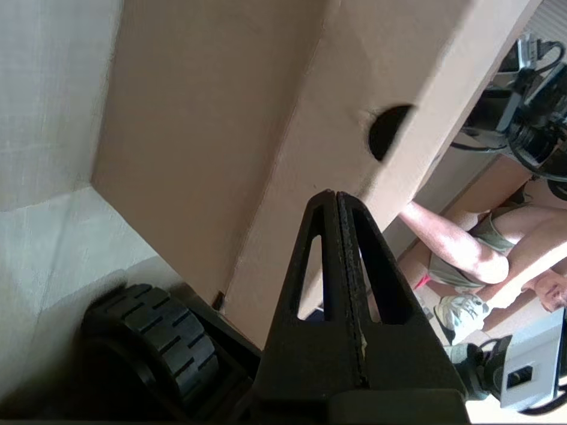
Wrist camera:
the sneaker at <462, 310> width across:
146 mm.
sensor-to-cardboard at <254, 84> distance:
175 mm.
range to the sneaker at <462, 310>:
1178 mm.
